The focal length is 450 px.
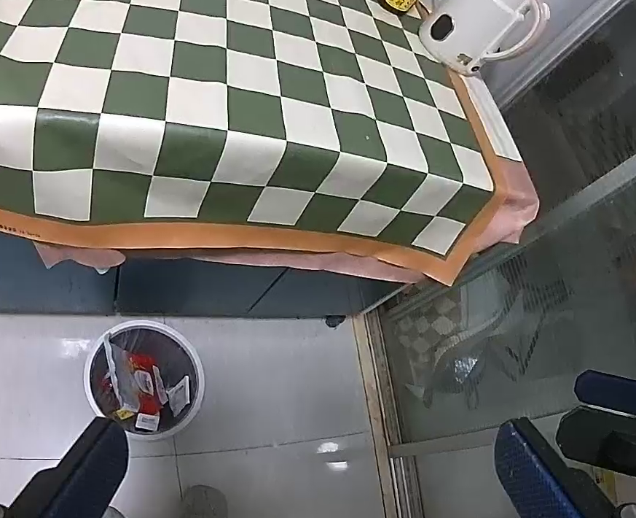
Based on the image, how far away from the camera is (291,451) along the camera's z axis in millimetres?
1143

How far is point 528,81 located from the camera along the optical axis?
2.946ft

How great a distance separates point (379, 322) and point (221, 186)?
3.086ft

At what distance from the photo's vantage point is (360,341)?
4.568 ft

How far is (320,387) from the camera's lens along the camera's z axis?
1.267 meters

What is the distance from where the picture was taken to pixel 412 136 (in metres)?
0.656

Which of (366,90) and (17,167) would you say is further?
(366,90)

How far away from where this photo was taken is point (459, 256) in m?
0.796

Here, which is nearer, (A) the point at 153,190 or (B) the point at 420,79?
(A) the point at 153,190

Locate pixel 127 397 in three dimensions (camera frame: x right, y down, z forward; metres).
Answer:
(-0.362, 0.258, 0.769)

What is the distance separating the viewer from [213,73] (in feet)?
1.739

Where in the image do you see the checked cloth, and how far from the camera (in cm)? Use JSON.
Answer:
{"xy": [197, 86], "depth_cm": 50.8}

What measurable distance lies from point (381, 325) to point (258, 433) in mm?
515

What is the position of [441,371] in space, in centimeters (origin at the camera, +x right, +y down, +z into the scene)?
(34.2, 30.8, 118.1)

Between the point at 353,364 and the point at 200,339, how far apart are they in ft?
1.562

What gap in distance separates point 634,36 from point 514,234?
0.531 m

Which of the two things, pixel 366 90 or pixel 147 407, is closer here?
pixel 366 90

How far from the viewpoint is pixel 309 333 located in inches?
52.28
